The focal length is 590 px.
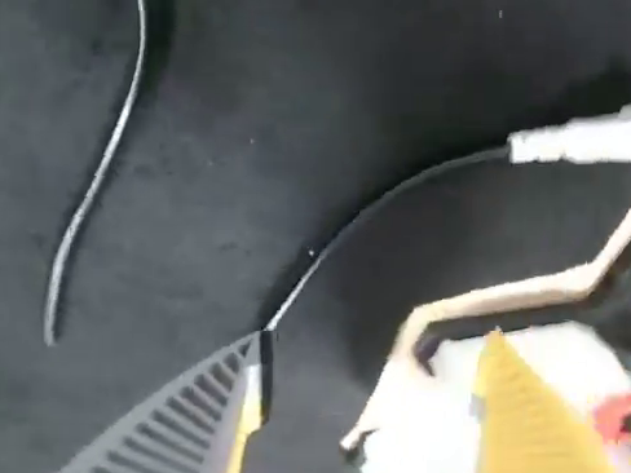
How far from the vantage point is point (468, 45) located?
0.513 feet

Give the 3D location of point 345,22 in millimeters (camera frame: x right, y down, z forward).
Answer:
(8, -55, 151)

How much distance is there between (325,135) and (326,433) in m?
0.126

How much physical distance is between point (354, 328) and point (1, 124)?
125 millimetres

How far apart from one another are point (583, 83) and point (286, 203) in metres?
0.091

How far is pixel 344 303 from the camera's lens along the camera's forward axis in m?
0.199

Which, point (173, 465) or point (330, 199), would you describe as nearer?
point (173, 465)

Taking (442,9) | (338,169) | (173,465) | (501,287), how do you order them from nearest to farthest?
(173,465) < (442,9) < (338,169) < (501,287)

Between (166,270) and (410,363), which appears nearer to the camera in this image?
(166,270)

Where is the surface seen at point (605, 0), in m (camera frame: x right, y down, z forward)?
(0.076, -0.062, 0.153)

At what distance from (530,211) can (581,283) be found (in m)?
0.037

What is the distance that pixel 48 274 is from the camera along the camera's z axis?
0.185 meters

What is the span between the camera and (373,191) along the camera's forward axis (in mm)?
178

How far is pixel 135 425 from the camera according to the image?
9.0 centimetres

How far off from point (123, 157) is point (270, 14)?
2.25 inches

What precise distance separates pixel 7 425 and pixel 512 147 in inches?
7.89

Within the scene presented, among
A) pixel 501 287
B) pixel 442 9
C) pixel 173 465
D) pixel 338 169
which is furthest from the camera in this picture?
pixel 501 287

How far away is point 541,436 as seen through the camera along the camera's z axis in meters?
0.089

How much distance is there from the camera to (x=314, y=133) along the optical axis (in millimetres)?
166

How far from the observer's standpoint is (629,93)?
16.6 centimetres

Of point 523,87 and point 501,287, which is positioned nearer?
point 523,87

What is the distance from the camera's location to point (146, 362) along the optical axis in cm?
20.7

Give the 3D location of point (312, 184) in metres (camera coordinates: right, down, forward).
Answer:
(-0.001, -0.016, 0.175)
